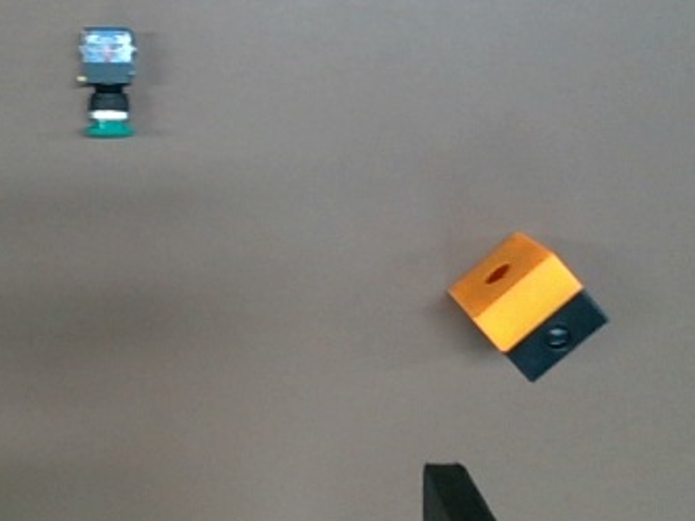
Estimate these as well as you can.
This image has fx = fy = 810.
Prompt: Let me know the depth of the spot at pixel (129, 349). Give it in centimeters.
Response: Roughly 63.2 cm.

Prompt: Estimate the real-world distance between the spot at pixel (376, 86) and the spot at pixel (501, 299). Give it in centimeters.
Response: About 18.0 cm apart.

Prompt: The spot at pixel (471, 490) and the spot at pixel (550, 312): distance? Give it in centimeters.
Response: I get 45.5 cm.

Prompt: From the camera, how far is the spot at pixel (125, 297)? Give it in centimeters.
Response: Maybe 62.1 cm.

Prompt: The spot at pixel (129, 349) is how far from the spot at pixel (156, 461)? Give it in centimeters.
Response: About 9.8 cm apart.

